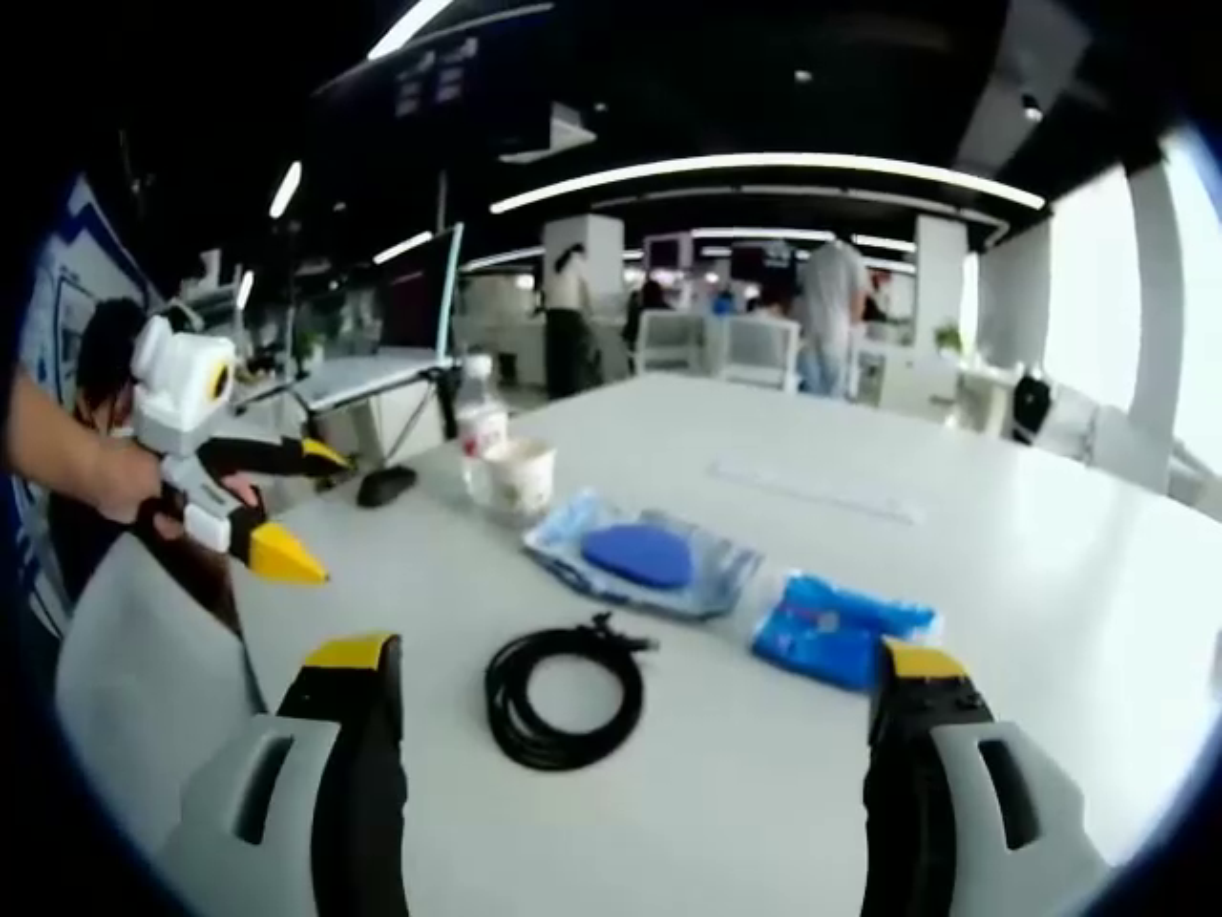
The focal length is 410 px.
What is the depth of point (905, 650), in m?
0.084
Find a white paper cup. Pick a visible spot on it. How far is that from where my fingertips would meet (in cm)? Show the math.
Where the fingertips would meet: pixel (663, 630), depth ≈ 12.8 cm
White paper cup: pixel (516, 497), depth ≈ 41.2 cm
Forward = object depth - fingertip depth = 41.2 - 12.8 = 28.4 cm
Right of the fingertips ≈ -13.0 cm
Down from the fingertips ≈ -2.1 cm
Straight-line distance = sqrt(forward^2 + right^2 + down^2) = sqrt(28.4^2 + (-13.0)^2 + (-2.1)^2) = 31.3 cm
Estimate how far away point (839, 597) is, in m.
0.266
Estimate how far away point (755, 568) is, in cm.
33.3
